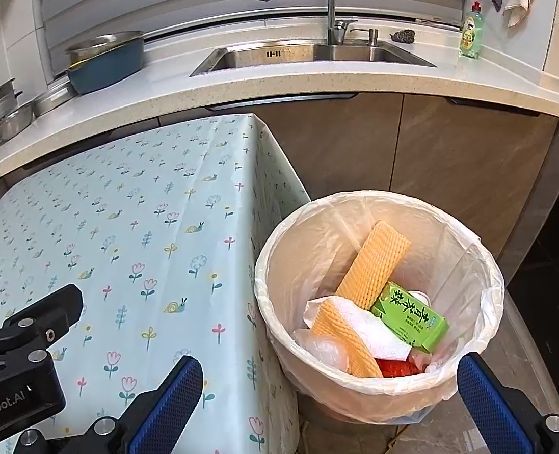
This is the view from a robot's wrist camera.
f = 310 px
What distance separates the table seen at (125, 245) from the camera, in mm? Answer in a sentence.
=> From the lens, the table seen at (125, 245) is about 328 mm away.
Relative to the camera, is the lined bin seen at (482, 265) farther off than the point at (322, 234)? Yes or no?
=> no
Looking at this photo, what's the depth of the point at (368, 110), in mm? Answer in a sentence.
=> The point at (368, 110) appears at a camera distance of 617 mm.
The point at (118, 388) or the point at (494, 362), which one's closer? Answer in a sentence.
=> For the point at (494, 362) versus the point at (118, 388), closer to the camera is the point at (118, 388).
How much distance lies between the table seen at (125, 245) and the lined bin seen at (482, 265), point to point, in mm? Answer in a sentence.
=> The actual distance between the table seen at (125, 245) and the lined bin seen at (482, 265) is close to 393 mm.
Estimate the camera's range to the point at (63, 196). (in mm) Answer in a sentence.
=> Seen from the camera, the point at (63, 196) lies at a depth of 457 mm.
How far away from the viewer does the point at (448, 228) sit, in mm? Answer in a sentence.
=> The point at (448, 228) appears at a camera distance of 335 mm.
